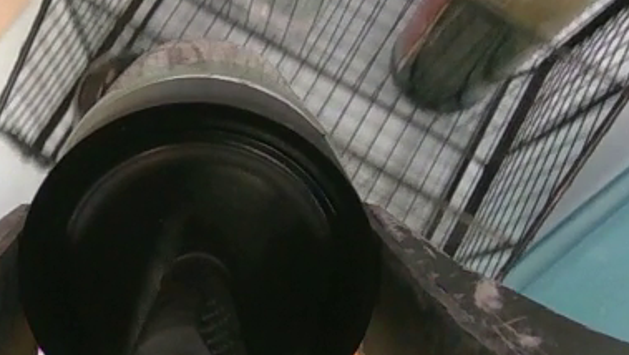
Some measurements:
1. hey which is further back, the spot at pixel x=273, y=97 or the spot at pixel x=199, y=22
The spot at pixel x=199, y=22 lies farther out.
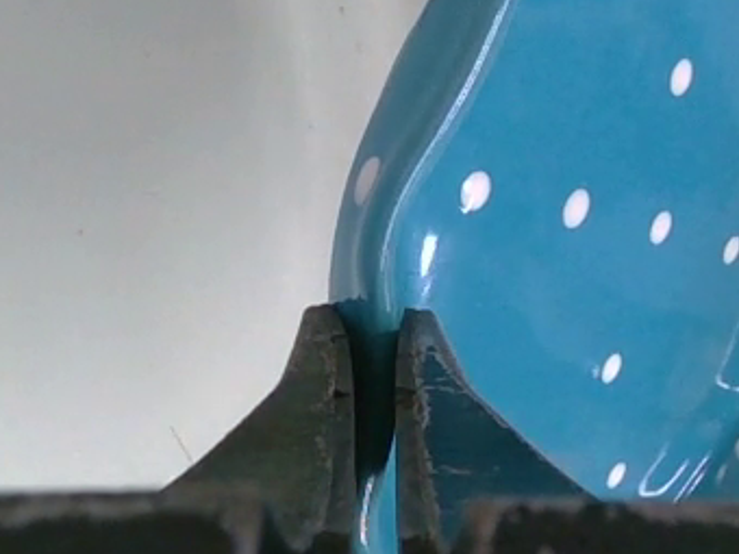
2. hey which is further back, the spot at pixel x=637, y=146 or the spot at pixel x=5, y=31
The spot at pixel x=5, y=31 lies farther out.
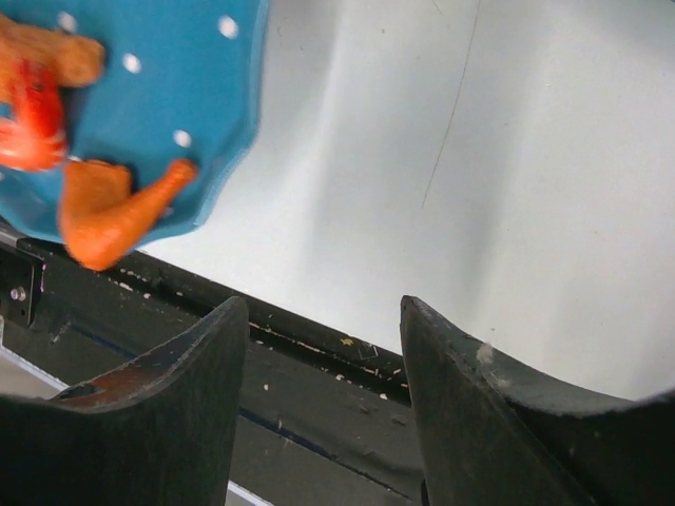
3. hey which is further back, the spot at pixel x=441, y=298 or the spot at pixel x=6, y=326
The spot at pixel x=6, y=326 lies farther out.
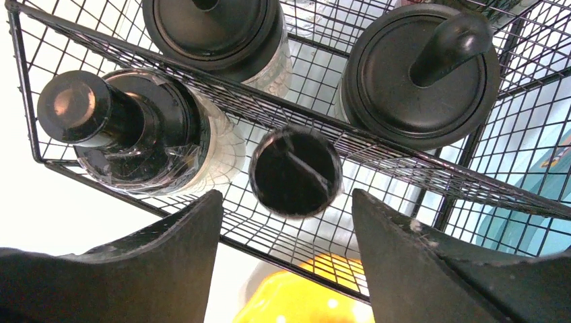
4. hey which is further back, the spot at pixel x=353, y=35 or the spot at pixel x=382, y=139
The spot at pixel x=353, y=35 lies farther out.
